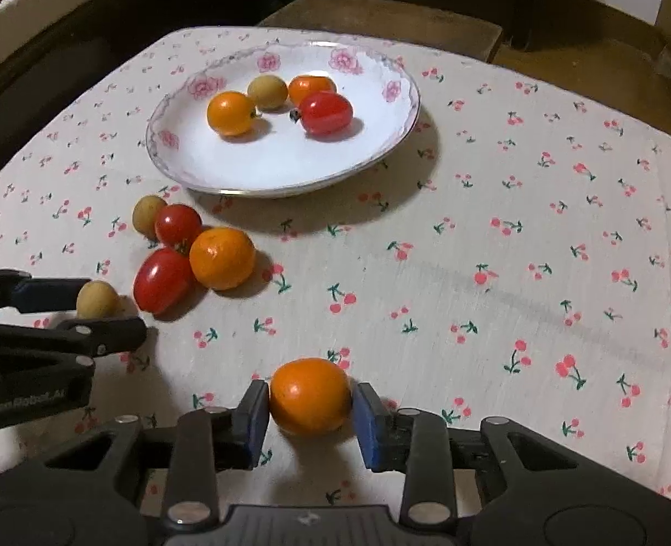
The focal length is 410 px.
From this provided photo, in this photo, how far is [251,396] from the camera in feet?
0.40

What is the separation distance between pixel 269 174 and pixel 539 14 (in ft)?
4.29

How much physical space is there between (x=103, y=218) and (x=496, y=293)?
0.855 ft

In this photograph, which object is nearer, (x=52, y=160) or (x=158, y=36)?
(x=52, y=160)

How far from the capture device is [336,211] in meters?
0.24

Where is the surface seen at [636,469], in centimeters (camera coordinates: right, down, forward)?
(15.3, 9.4, 14.4)

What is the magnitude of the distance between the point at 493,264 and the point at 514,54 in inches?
37.15

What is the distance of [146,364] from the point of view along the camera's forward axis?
0.20 metres

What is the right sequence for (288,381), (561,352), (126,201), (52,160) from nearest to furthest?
(288,381)
(561,352)
(126,201)
(52,160)

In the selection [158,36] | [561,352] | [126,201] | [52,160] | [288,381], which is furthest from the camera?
[158,36]

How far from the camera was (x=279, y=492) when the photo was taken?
0.16m

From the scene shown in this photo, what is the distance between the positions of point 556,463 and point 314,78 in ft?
0.93

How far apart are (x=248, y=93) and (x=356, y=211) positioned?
0.13 meters

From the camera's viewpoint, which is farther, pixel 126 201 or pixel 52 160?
pixel 52 160

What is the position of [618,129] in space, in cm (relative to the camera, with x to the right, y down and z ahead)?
(24.3, -12.5, 27.2)

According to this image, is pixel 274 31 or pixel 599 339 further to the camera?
pixel 274 31

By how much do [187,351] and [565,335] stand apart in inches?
7.85

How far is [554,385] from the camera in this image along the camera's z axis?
17.6cm

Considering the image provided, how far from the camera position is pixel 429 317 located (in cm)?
20.3

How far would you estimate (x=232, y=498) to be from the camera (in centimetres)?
16.0

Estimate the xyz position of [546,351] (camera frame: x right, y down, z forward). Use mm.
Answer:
(108, 38, 186)

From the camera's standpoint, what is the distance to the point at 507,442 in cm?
7.8

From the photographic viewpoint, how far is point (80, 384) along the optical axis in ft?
0.44
